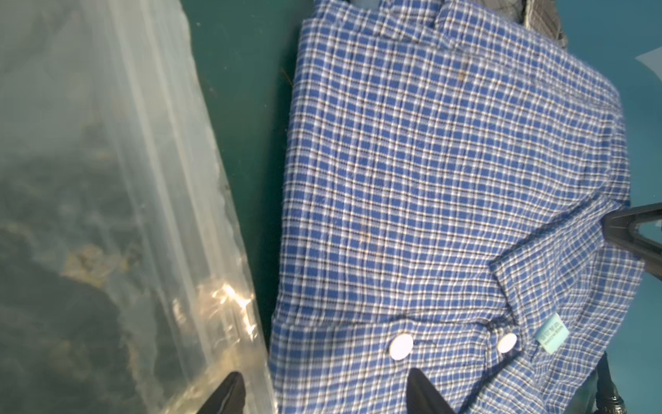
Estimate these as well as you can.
1. what's the real distance point [34, 400] to point [207, 51]
In millimeters, please. Number only.
119
2. Depth estimate for point [207, 51], please. In millimeters, please. Number only.
104
3. How much distance separates the camera from point [485, 131], in millimeters? Number only.
142
4. How much greater is the camera distance to point [436, 132] than to point [34, 400], in millimeters? Number only.
61
